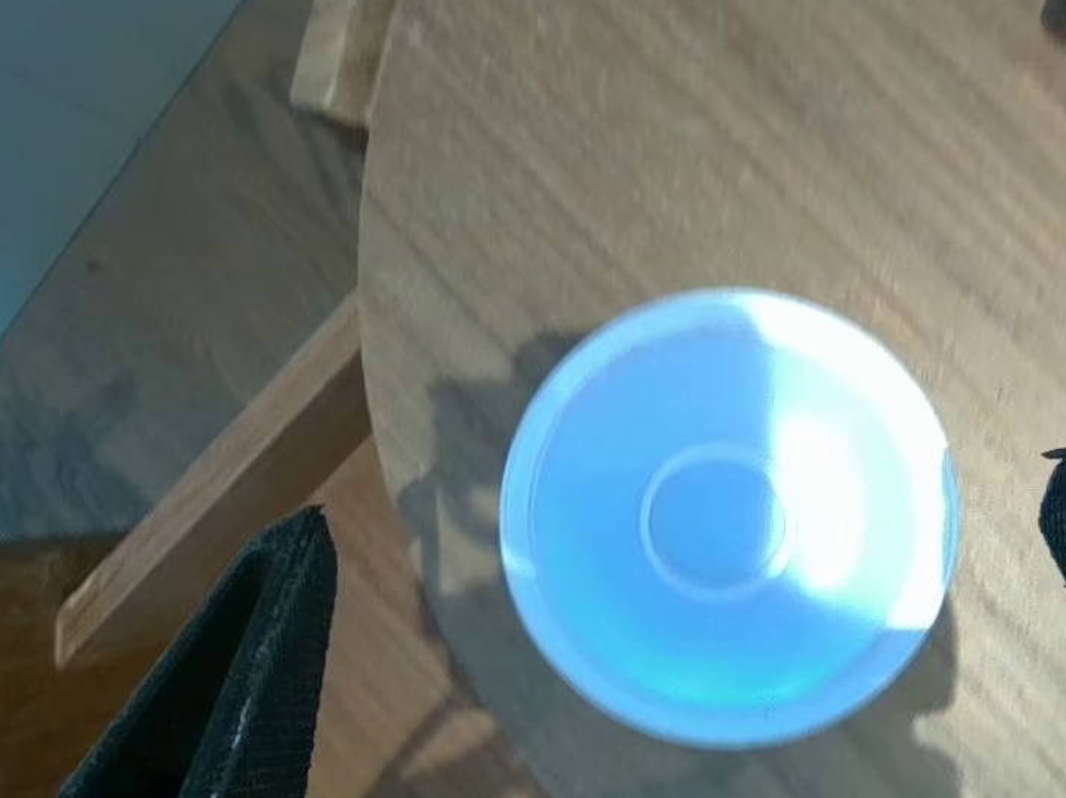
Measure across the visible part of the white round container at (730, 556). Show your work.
Real size ≈ 8.0 cm
Edge pixels: (730, 290), (730, 748)
Apparent size = 748 − 290 = 458 px
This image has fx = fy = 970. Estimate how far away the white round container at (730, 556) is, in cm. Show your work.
Depth = focal length × real size ÷ apparent size = 970 × 8.0 ÷ 458 = 16.9 cm
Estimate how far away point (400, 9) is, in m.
0.229
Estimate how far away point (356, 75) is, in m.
0.231
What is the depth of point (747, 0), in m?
0.212
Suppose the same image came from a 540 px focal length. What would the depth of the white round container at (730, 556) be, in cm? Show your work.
Depth = focal length × real size ÷ apparent size = 540 × 8.0 ÷ 458 = 9.4 cm
